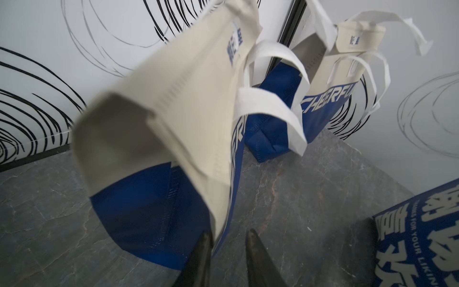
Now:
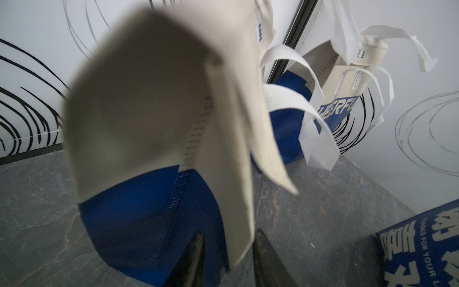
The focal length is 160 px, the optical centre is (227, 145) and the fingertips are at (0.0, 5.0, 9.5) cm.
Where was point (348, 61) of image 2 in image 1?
[340, 50]
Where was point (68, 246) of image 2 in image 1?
[86, 234]
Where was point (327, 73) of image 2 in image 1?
[318, 64]
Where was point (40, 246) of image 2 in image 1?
[63, 234]
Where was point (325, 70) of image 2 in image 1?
[318, 60]
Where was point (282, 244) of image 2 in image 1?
[280, 228]
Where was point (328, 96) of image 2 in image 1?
[319, 87]
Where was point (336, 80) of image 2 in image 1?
[327, 70]
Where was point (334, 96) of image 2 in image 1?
[328, 84]
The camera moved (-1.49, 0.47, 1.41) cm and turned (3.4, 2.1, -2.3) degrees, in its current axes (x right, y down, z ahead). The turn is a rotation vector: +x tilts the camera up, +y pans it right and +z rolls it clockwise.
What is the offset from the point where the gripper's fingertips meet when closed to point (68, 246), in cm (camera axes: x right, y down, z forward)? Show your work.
Match in image 1: (86, 234)
Lens distortion: small
With the camera's turn undone = (86, 234) rotated by (-3.4, -2.1, 2.3) degrees = (66, 244)
Disparity in x = 66 - 68 = -2 px, too small to triangulate
Depth by eye ≈ 20.0 cm
Right of the camera ≈ -20.0 cm
Down from the camera ≈ 11.9 cm
Offset = (right, down, depth) - fingertips = (-20.0, 11.9, 20.0) - (0.0, 5.0, 9.5) = (-20.0, 6.9, 10.5) cm
If I closed now, would that point be between the fingertips? no
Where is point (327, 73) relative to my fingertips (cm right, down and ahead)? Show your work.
Match in image 1: (318, 64)
Lens distortion: small
With the camera's turn undone = (318, 64) rotated by (-3.4, -2.1, 2.3) degrees = (311, 80)
Disparity in x = 311 - 327 = -16 px
Pixels from centre = 311 - 227 = 84 px
Depth = (focal length · move right - pixels from centre · move ahead) / disparity = (160 · (-1.49) - 84 · 1.41) / (-16) = (-238.4 - 118.44) / (-16) = -356.84 / (-16) = 22.3 cm
Right of the camera ≈ 14.0 cm
Down from the camera ≈ -9.3 cm
Offset = (right, down, depth) - fingertips = (14.0, -9.3, 22.3) - (0.0, 5.0, 9.5) = (14.0, -14.3, 12.8) cm
If I closed now, would that point be between the fingertips? no
